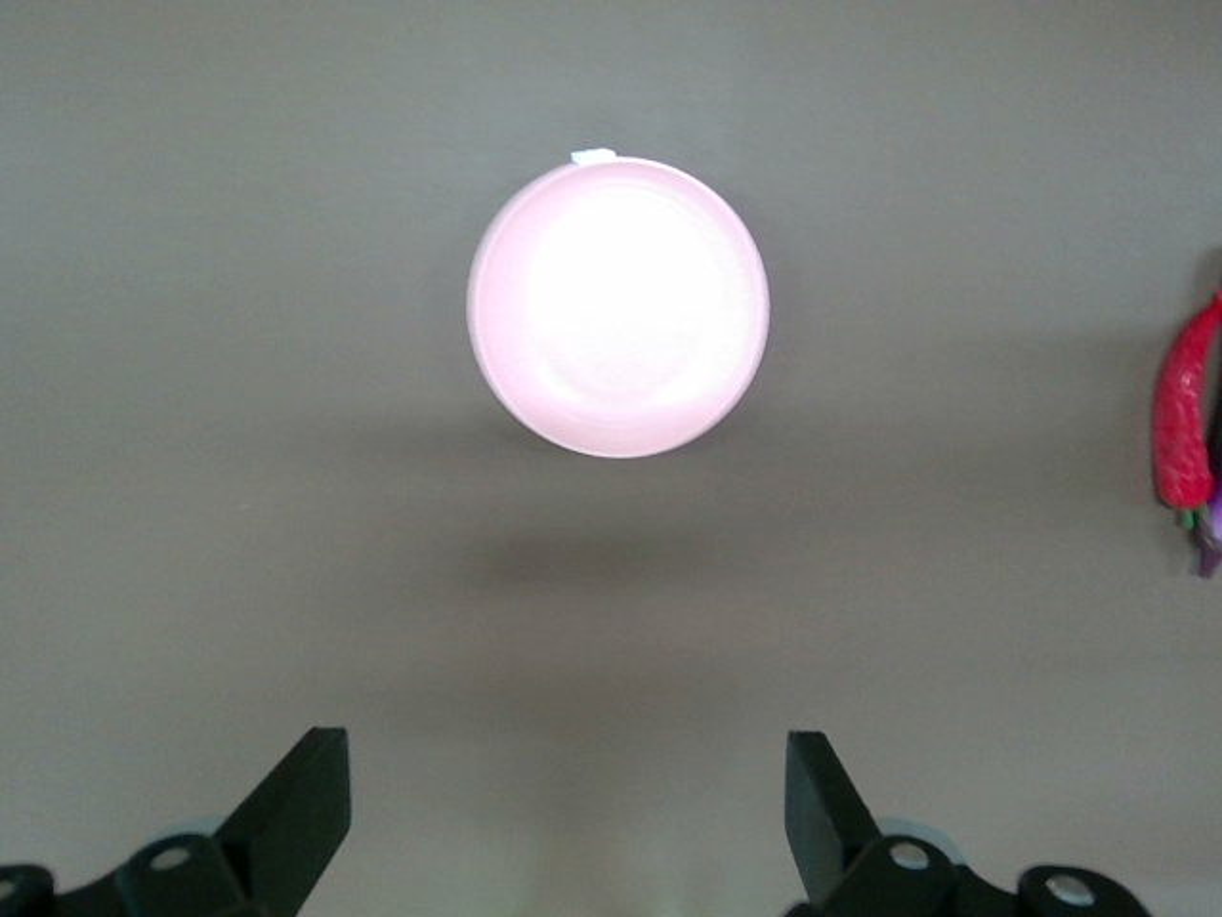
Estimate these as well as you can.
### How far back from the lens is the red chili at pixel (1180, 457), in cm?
roughly 54.5 cm

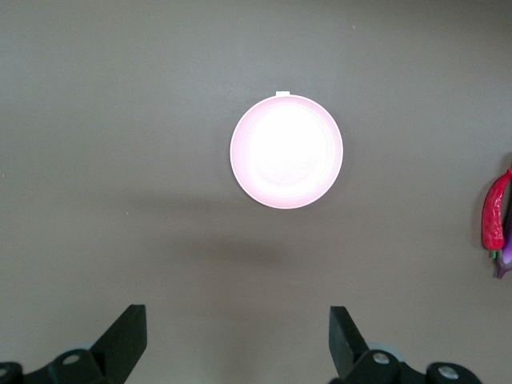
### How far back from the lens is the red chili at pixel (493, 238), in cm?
roughly 59.6 cm

